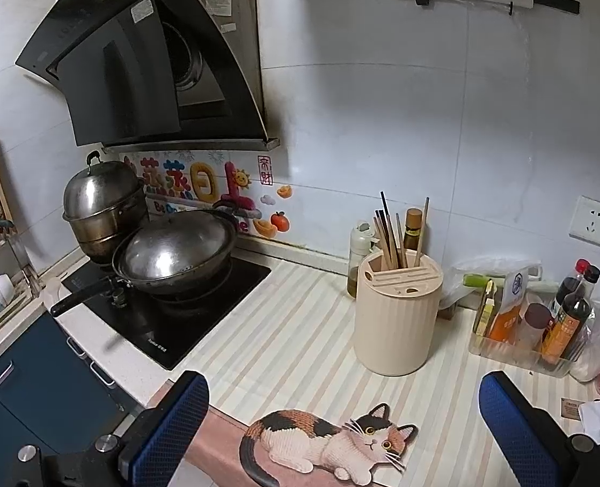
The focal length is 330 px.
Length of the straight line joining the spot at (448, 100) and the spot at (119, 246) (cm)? approx. 83.4 cm
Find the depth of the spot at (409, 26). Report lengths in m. approx. 0.488 m
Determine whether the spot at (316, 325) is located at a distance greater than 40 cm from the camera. yes
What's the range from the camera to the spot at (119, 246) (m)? approx. 0.783 m
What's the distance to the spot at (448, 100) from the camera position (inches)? approx. 20.6 in
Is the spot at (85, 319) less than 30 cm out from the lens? no
